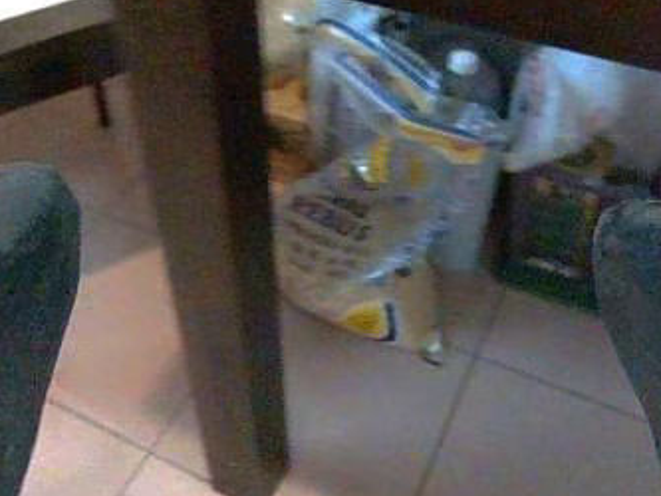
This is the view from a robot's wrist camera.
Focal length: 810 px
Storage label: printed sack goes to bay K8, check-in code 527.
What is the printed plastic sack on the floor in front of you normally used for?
It is used for holding and carrying goods.
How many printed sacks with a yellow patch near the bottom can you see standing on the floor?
Just one.
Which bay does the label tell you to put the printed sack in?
The label says the printed sack goes to bay K8.
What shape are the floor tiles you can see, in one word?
Square
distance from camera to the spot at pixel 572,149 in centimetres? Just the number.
91.8
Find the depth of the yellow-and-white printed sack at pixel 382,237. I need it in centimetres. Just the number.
91.4
